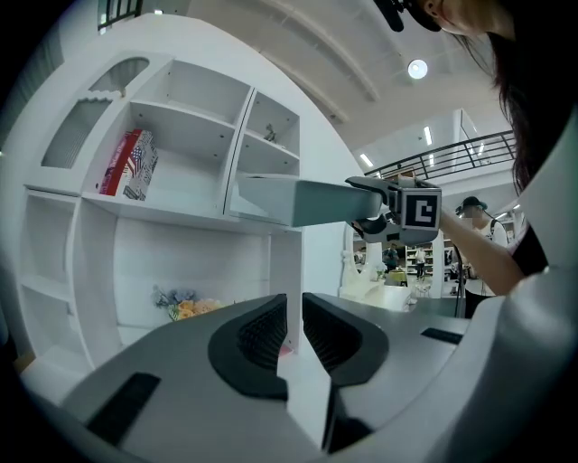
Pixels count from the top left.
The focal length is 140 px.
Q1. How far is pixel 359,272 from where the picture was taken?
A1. 123.7 cm.

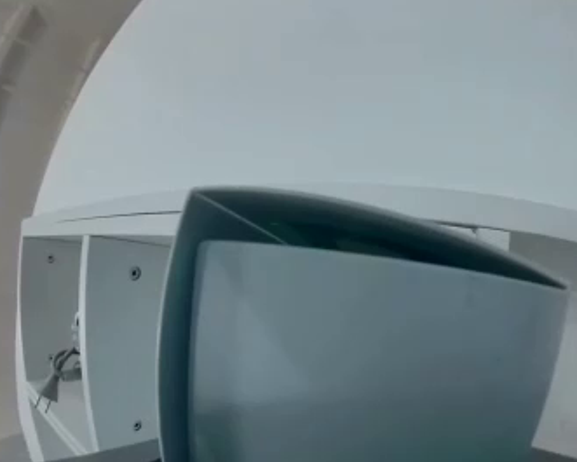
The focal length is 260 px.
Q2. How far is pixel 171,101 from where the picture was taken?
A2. 61.6 cm.

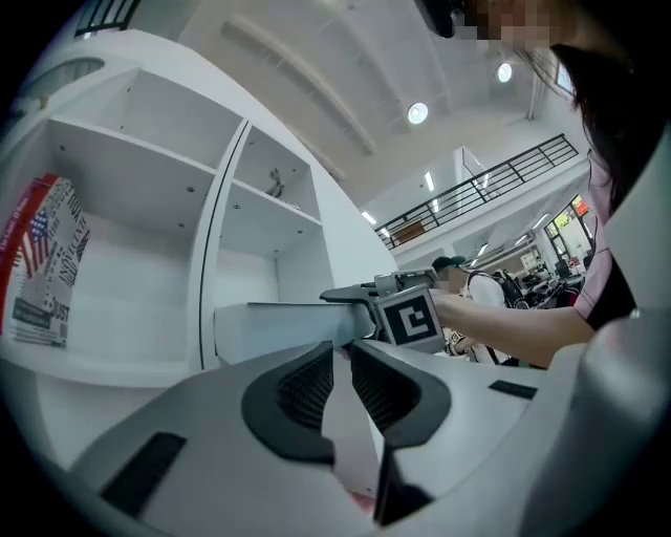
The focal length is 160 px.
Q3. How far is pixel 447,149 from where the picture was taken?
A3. 376.4 cm.

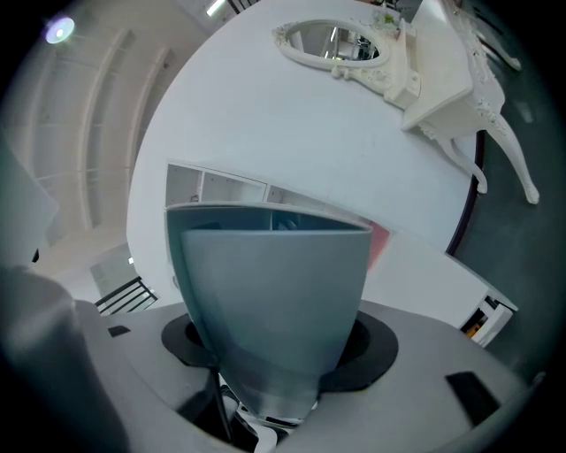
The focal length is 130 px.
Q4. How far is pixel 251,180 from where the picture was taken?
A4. 48.2 cm.

